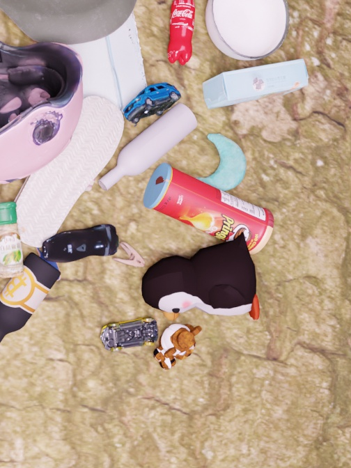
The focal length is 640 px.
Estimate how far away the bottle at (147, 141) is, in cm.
106.4
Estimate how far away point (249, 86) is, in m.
1.101
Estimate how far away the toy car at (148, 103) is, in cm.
104.8
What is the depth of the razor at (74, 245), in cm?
101.1
